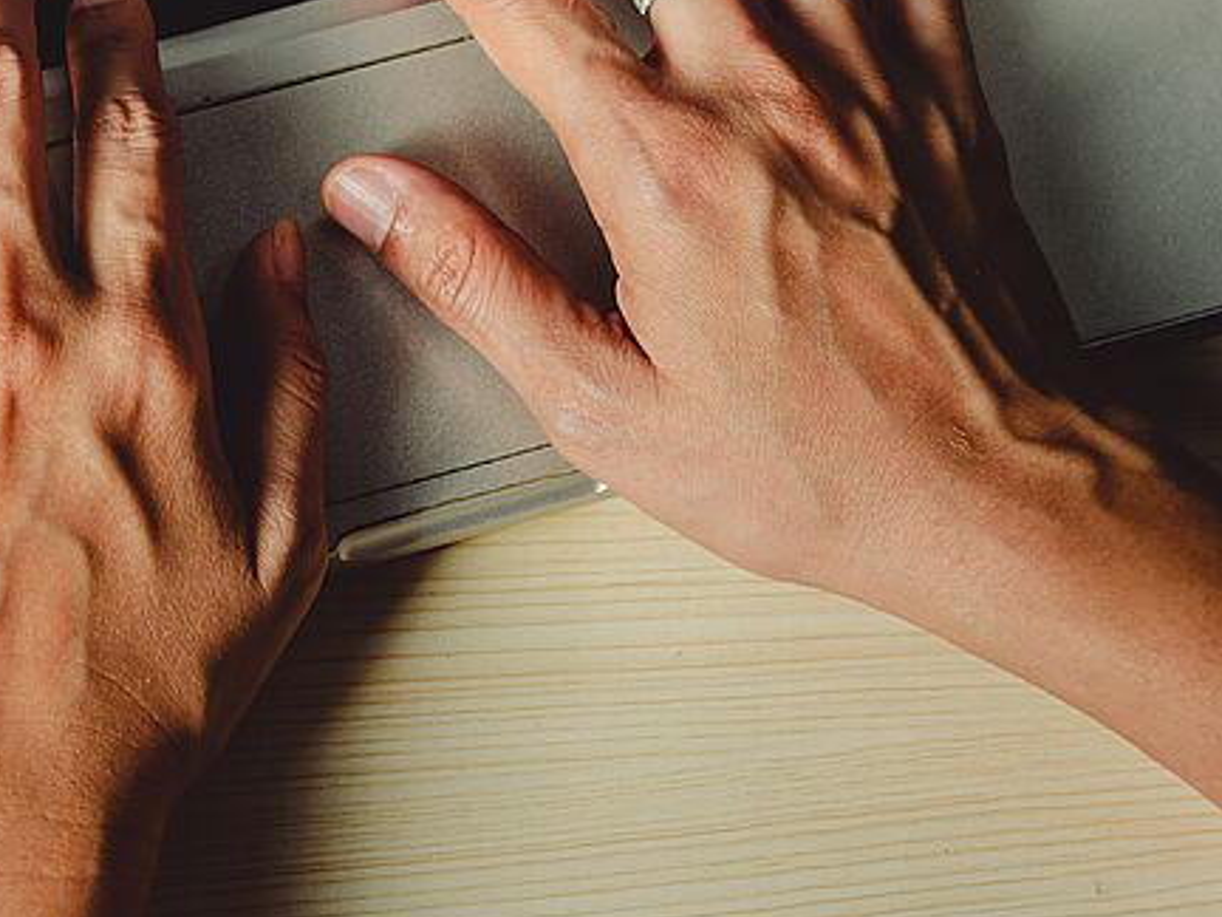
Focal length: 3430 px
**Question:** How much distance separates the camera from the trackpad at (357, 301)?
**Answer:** 59.0 centimeters

